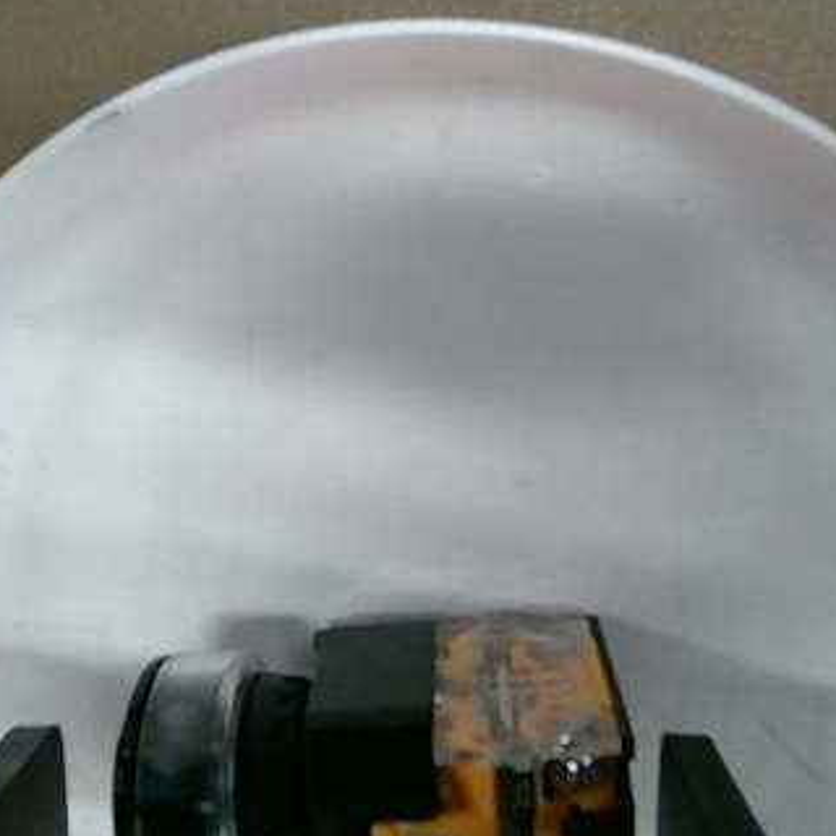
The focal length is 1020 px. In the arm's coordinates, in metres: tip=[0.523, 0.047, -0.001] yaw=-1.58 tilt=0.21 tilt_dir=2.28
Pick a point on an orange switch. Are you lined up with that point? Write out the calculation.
Orange switch: pixel (403, 782)
Going straight down, the gripper lands at: (370, 759)
Gap right in the image ≈ 0.012 m
Gap up in the image ≈ 0.020 m (measured parallel to the ground, though from here the point appears below the landing spot)
Image right, in the arm's axes = (cos(yaw), sin(yaw)) = (cos(-1.58), sin(-1.58)) = (-0.009, -1.000)
Image up, in the arm's axes = (-sin(yaw), cos(yaw)) = (1.000, -0.009)
Move = gap right * image right + gap up * image up = 0.012 * (-0.009, -1.000) + 0.020 * (1.000, -0.009) = (0.020, -0.012) m
Target = tip + move = (0.523, 0.047) + (0.020, -0.012) = (0.543, 0.035) m
Length of the move = sqrt(0.020^2 + (-0.012)^2) = 0.023 m
Lined up (within 0.02 m)? 0.023 >= 0.02, so no
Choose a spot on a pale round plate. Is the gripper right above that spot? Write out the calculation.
Pale round plate: pixel (458, 335)
Going straight down, the gripper lands at: (370, 759)
Gap right in the image ≈ 0.014 m
Gap up in the image ≈ 0.070 m
Image right, in the arm's axes = (cos(yaw), sin(yaw)) = (cos(-1.58), sin(-1.58)) = (-0.009, -1.000)
Image up, in the arm's axes = (-sin(yaw), cos(yaw)) = (1.000, -0.009)
Move = gap right * image right + gap up * image up = 0.014 * (-0.009, -1.000) + 0.070 * (1.000, -0.009) = (0.070, -0.015) m
Target = tip + move = (0.523, 0.047) + (0.070, -0.015) = (0.593, 0.032) m
Length of the move = sqrt(0.070^2 + (-0.015)^2) = 0.072 m
Lined up (within 0.02 m)? 0.072 >= 0.02, so no
